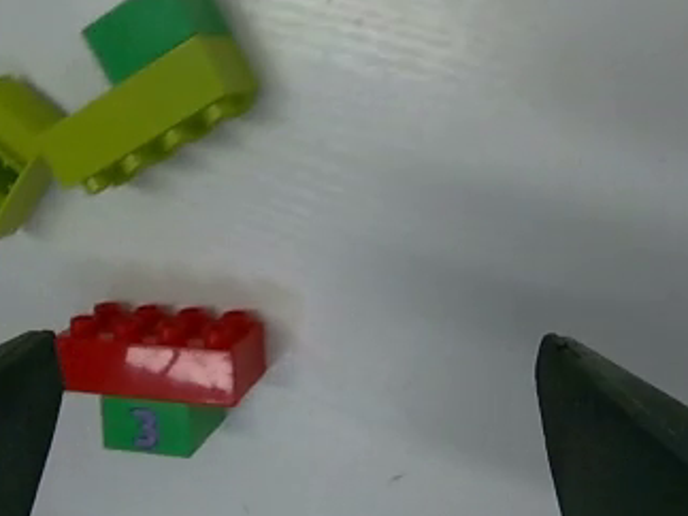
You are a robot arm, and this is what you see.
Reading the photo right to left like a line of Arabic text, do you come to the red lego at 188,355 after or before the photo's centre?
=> after
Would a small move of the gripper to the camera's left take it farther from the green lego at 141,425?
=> no
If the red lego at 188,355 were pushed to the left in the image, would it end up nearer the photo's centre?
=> no
